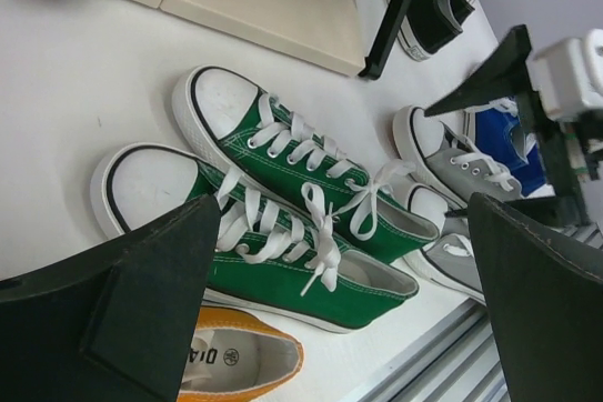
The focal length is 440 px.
If the photo were mistakenly rotated 180 degrees and then flipped top-to-bottom, which side of centre would the grey shoe seen at (450, 164) be on, right or left? Answer: Left
After a vertical flip (top swapped with bottom), which half of the image would the grey shoe seen at (450, 164) be in, right or left? Answer: Right
Sorting objects by depth in ascending order, with depth measured from the camera, which comes last, the grey shoe seen at (450, 164) or the green shoe seen at (235, 126)? Answer: The grey shoe
In a camera frame with z pointing forward, is the z-offset from the grey shoe seen at (450, 164) to the green shoe seen at (235, 126) negative or positive? Answer: Negative
